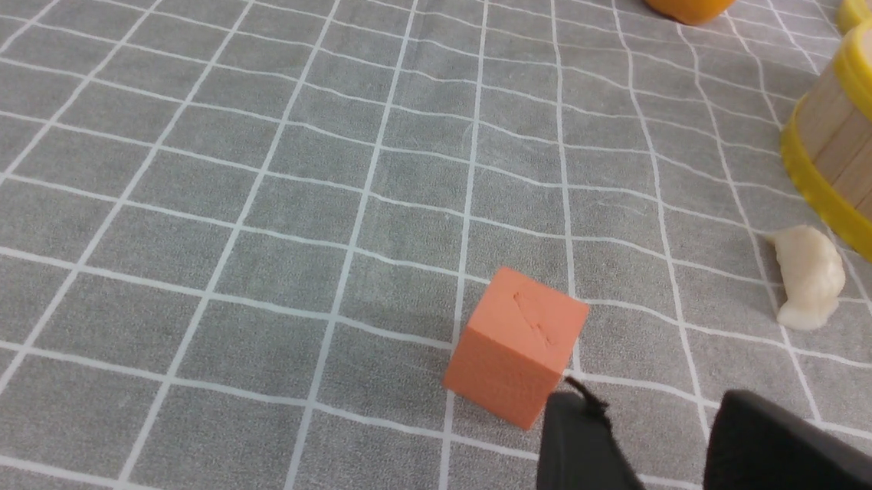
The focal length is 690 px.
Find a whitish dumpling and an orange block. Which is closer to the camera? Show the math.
Whitish dumpling: pixel (807, 276), depth: about 30.8 cm
Orange block: pixel (516, 345), depth: about 22.5 cm
Depths: 22.5 < 30.8
Answer: orange block
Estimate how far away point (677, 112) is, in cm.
42.1
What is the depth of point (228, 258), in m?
0.274
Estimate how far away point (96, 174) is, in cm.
29.4
